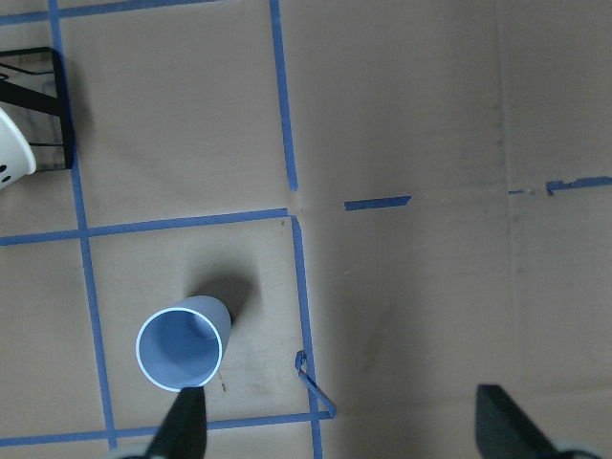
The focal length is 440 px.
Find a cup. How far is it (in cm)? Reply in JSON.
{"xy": [182, 341], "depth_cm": 48.3}
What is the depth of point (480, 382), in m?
0.51
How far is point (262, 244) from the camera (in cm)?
49.7
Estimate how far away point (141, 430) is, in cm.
51.9
